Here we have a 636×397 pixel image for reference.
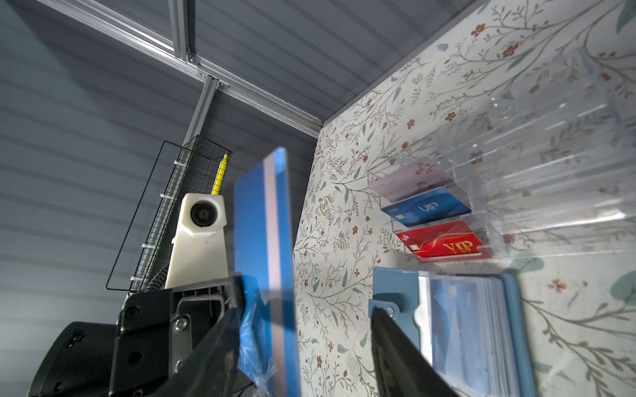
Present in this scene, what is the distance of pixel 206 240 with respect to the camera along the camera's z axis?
0.190 meters

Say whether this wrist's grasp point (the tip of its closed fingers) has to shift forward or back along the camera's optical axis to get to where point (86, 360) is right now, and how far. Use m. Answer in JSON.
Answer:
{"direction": "forward", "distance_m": 0.074}

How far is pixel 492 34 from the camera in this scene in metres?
0.308

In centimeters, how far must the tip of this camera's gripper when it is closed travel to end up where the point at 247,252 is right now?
3.8

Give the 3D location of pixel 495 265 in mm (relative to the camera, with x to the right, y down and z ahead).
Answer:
(197, 70, 232)

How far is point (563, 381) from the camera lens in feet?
0.570

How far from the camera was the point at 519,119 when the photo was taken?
9.82 inches

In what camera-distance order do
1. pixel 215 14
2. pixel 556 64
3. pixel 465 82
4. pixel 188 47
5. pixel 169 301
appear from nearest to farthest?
pixel 169 301 < pixel 556 64 < pixel 465 82 < pixel 215 14 < pixel 188 47

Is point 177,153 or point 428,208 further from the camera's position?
point 177,153

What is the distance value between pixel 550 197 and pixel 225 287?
0.952 feet

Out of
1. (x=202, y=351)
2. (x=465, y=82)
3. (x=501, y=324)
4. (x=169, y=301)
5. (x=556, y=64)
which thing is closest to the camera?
(x=202, y=351)

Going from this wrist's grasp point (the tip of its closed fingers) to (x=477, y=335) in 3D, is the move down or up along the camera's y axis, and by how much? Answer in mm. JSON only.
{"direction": "down", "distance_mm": 71}

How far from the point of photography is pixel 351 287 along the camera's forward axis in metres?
0.415

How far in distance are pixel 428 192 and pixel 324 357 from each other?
0.360 meters

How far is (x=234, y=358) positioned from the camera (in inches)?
3.36

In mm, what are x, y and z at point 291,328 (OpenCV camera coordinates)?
(-5, 42, 74)

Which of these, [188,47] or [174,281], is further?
[188,47]

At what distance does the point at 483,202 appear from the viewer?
0.252 m

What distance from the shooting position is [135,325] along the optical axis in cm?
13.5

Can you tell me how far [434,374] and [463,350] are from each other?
0.210m

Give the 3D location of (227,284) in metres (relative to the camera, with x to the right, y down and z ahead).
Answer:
(-0.039, 0.042, 0.110)

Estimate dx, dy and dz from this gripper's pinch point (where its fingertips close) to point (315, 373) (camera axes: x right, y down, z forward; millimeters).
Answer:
(19, 280, 341)

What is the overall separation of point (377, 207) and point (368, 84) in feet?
1.173

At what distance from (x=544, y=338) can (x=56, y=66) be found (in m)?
0.949

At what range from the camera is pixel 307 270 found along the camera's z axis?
579 millimetres

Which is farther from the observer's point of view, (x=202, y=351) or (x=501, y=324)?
(x=501, y=324)

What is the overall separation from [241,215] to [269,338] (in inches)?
2.16
